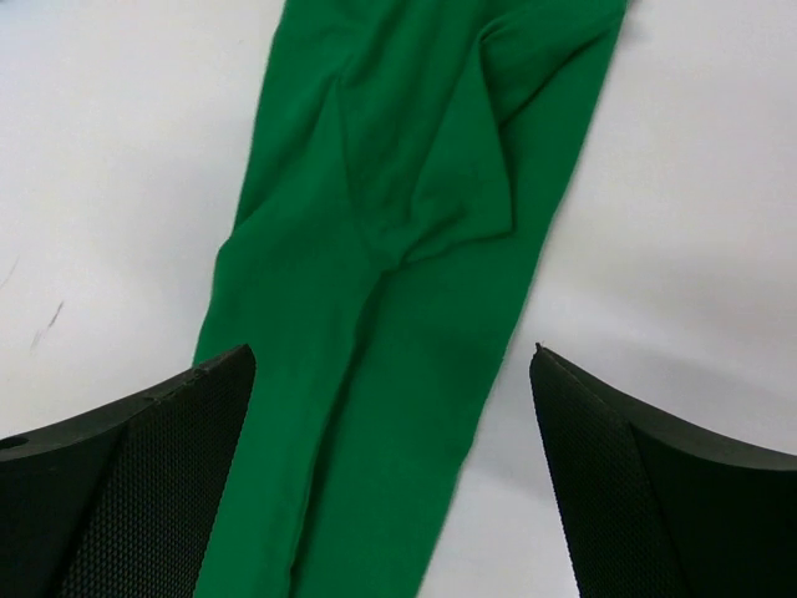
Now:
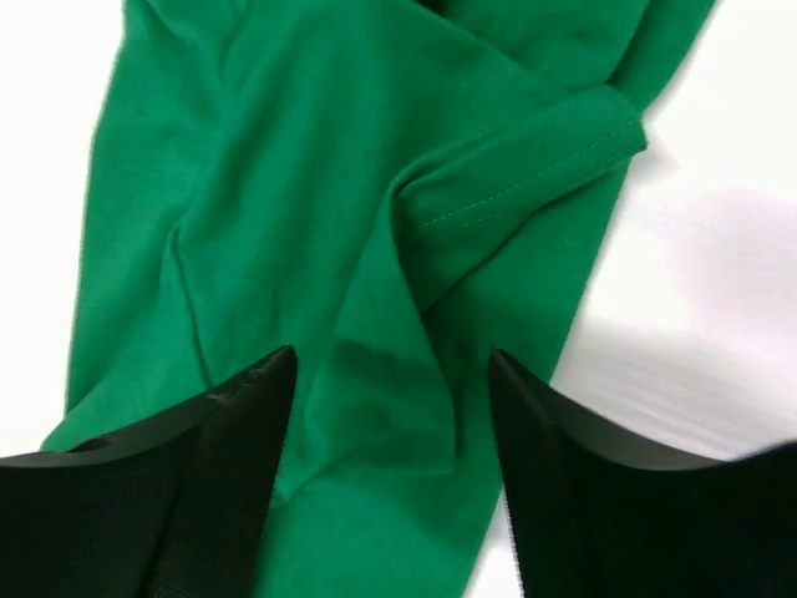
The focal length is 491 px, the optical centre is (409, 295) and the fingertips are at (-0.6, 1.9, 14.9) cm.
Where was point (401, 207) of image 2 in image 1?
[483, 50]
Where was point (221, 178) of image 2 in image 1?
[375, 37]
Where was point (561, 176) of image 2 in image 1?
[578, 34]
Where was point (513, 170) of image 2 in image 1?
[548, 27]
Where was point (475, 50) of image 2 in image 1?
out of view
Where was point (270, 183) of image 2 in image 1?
[404, 43]
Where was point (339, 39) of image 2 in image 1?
out of view
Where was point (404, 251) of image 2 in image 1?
[487, 80]
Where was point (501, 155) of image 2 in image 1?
[545, 18]
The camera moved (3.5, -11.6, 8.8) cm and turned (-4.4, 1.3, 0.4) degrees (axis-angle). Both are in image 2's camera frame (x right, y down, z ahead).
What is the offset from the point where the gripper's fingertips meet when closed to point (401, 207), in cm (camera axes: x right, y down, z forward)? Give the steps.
In image 1: (483, 50)
Lens distortion: small
With the camera's turn undone = (483, 50) rotated by (4.4, -1.3, -0.4) degrees = (473, 1)
Shift in y = 1 − 207 = -206 px
Pixels from centre = 1 − 295 = -294 px
Depth = (focal length × move down − pixels from centre × move ahead) ÷ shift = (491 × (-11.6) − (-294) × 8.8) ÷ (-206) = (-5695.6 − (-2587.2)) ÷ (-206) = -3108.4 ÷ (-206) = 15.1 cm
Right of the camera = (x − centre x) × depth ÷ focal length = (401 − 409) × 15.1 ÷ 491 = -0.2 cm
Down from the camera = (y − centre y) × depth ÷ focal length = (207 − 295) × 15.1 ÷ 491 = -2.7 cm
From the fingertips = (right, down, depth) − fingertips = (-0.2, -2.7, 15.1) − (-0.6, 1.9, 14.9) = (0.4, -4.6, 0.2) cm
Is that point where the fingertips would close? no
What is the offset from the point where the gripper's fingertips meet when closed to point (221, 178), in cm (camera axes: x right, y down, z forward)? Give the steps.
In image 1: (375, 37)
Lens distortion: small
With the camera's turn undone = (375, 37) rotated by (4.4, -1.3, -0.4) degrees = (360, -14)
Shift in y = -14 − 178 = -192 px
Pixels from centre = -14 − 295 = -309 px
Depth = (focal length × move down − pixels from centre × move ahead) ÷ shift = (491 × (-11.6) − (-309) × 8.8) ÷ (-192) = (-5695.6 − (-2719.2)) ÷ (-192) = -2976.4 ÷ (-192) = 15.5 cm
Right of the camera = (x − centre x) × depth ÷ focal length = (221 − 409) × 15.5 ÷ 491 = -5.9 cm
Down from the camera = (y − centre y) × depth ÷ focal length = (178 − 295) × 15.5 ÷ 491 = -3.7 cm
From the fingertips = (right, down, depth) − fingertips = (-5.9, -3.7, 15.5) − (-0.6, 1.9, 14.9) = (-5.3, -5.6, 0.6) cm
Is that point where the fingertips would close? no
